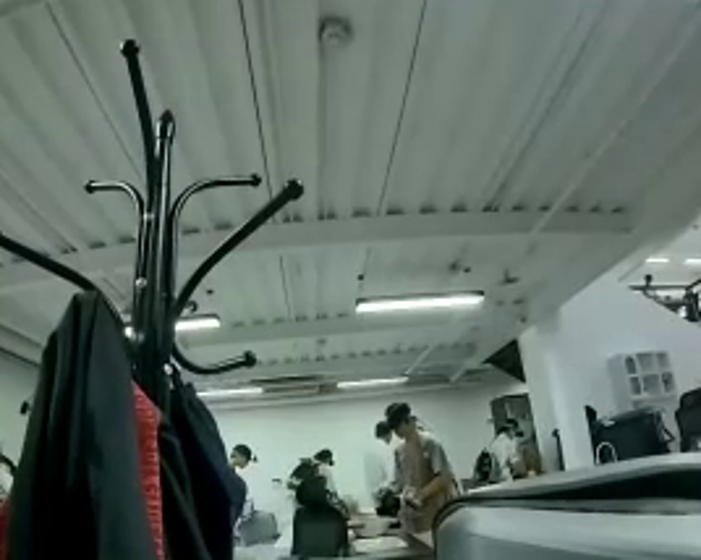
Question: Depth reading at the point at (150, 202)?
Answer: 47 centimetres

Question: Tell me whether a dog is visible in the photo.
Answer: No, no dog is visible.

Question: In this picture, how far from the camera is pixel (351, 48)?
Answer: 173 centimetres

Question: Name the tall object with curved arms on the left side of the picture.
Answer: It is a black coat stand with clothes hanging on it.

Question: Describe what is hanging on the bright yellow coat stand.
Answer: The coat stand is actually black, and dark garments and something red are hanging on it.

